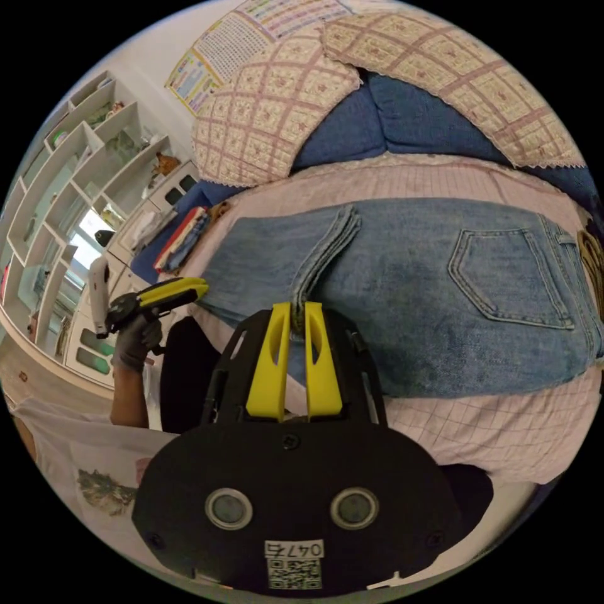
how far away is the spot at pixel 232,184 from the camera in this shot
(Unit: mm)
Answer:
676mm
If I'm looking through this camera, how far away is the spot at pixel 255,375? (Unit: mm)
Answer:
71mm
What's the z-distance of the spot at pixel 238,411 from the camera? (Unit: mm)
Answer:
57mm
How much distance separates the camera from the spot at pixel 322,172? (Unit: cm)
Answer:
44.5cm
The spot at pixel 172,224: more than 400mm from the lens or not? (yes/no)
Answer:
Yes
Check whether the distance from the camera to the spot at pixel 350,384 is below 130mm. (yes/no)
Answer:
Yes
